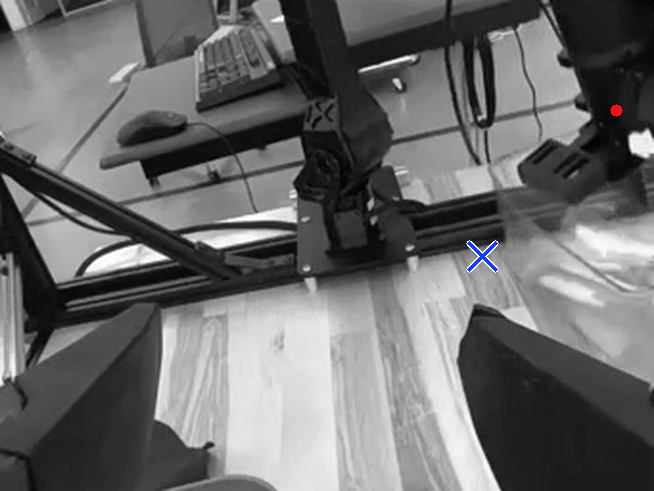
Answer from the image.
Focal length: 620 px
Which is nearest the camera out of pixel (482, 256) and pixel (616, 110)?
pixel (616, 110)
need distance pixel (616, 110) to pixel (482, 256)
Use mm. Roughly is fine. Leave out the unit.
231
